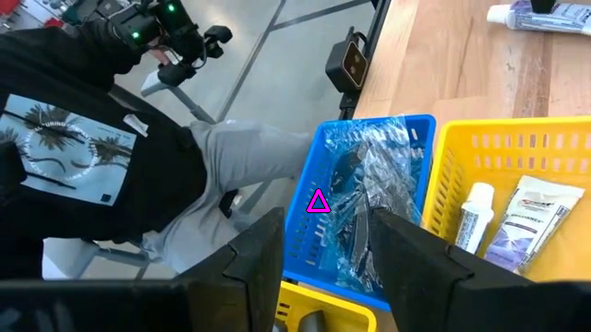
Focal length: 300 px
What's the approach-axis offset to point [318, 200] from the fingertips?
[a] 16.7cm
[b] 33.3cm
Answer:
a
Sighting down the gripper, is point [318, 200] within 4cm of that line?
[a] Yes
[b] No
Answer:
b
